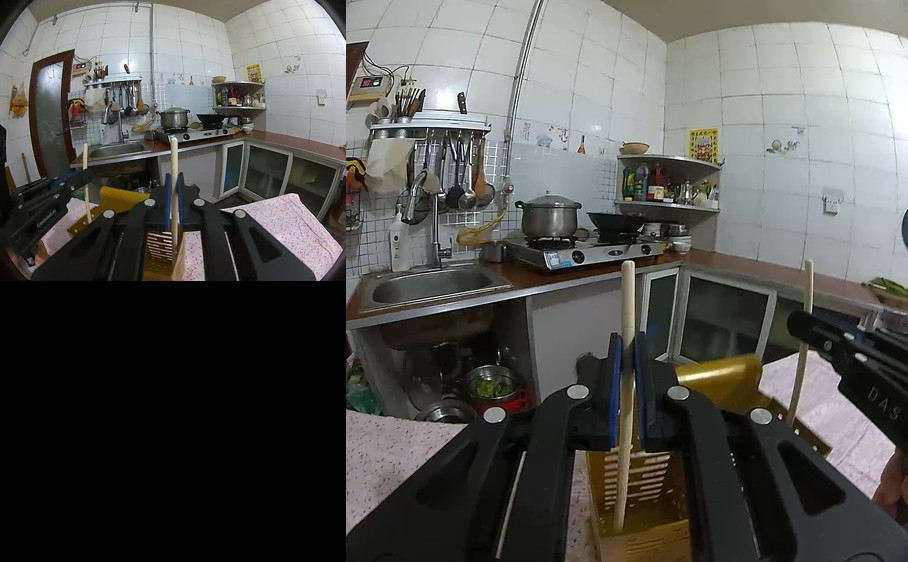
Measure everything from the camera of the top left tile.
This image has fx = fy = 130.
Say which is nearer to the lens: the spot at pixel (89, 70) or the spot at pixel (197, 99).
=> The spot at pixel (89, 70)
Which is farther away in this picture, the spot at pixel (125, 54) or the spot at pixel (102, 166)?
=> The spot at pixel (125, 54)
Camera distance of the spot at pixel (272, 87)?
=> 1.242 m
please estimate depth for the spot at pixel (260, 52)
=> 1.219 m
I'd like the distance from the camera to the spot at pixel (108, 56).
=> 1.102 m
